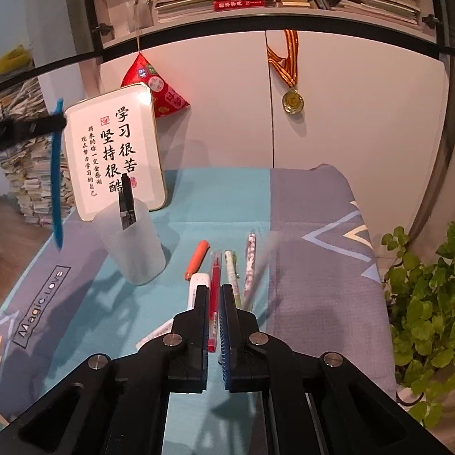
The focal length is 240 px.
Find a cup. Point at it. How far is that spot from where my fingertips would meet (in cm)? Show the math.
Where the fingertips would meet: pixel (214, 295), depth ≈ 12.9 cm
Cup: pixel (134, 248), depth ≈ 27.6 cm
Ahead = object depth − fingertip depth = 27.6 − 12.9 = 14.7 cm
Right of the fingertips ≈ -9.3 cm
Down from the fingertips ≈ -1.3 cm
Straight-line distance = √(ahead² + right² + down²) = √(14.7² + (-9.3)² + (-1.3)²) = 17.4 cm
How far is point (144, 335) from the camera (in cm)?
25.6
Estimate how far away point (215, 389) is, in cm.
20.0
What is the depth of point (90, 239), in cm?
40.2
